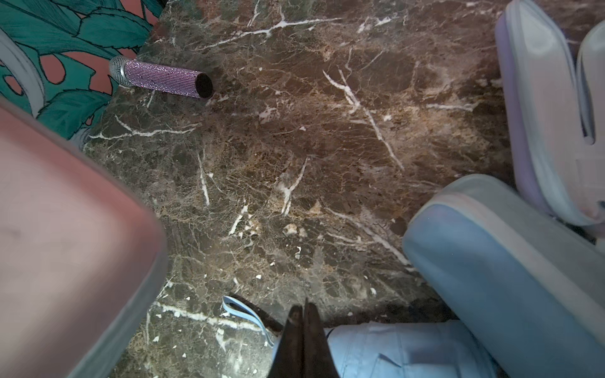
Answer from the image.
Compute the depth of the spot at pixel (331, 214) in camera coordinates.
a) 0.148 m b) 0.230 m
b)
Let me know the depth of the spot at pixel (88, 102).
a) 0.254 m b) 0.456 m
b)
For the spot at pixel (251, 322) and the spot at pixel (545, 100), whose distance to the camera is larger?
a) the spot at pixel (545, 100) b) the spot at pixel (251, 322)
b)
Find the real distance, not the image one, between the spot at pixel (331, 214) and the spot at pixel (251, 322).
a) 0.135 m b) 0.050 m c) 0.082 m
a)
